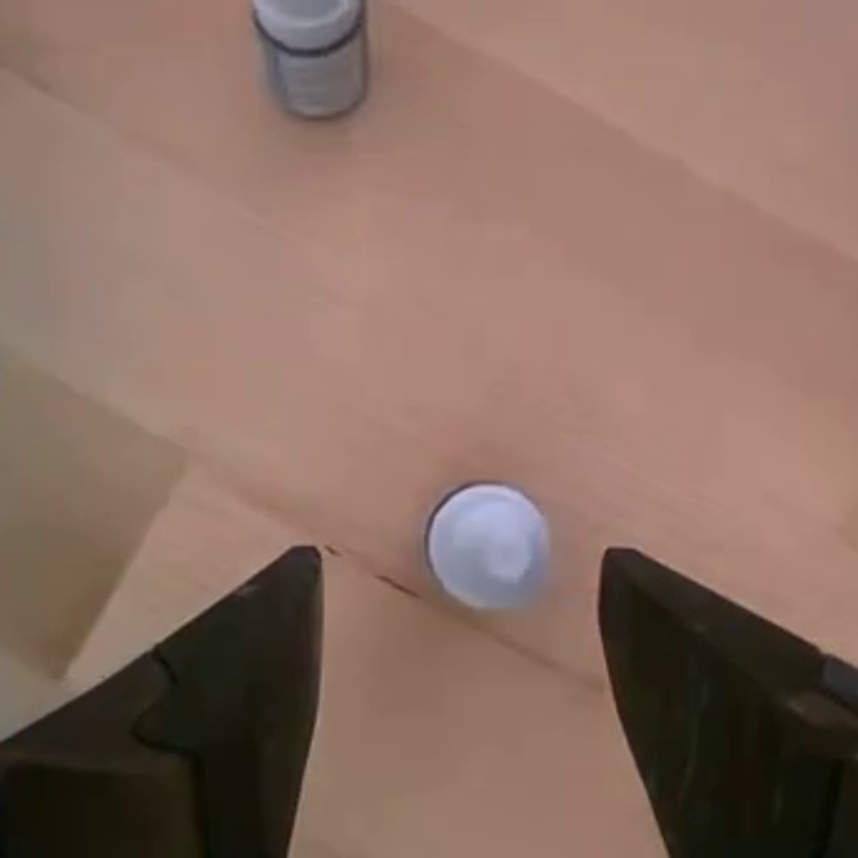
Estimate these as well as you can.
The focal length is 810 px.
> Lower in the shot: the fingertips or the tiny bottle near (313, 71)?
the fingertips
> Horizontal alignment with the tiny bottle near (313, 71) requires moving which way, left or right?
left
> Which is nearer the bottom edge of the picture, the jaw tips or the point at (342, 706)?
the point at (342, 706)
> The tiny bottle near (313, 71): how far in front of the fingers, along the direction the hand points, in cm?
about 5.4 centimetres
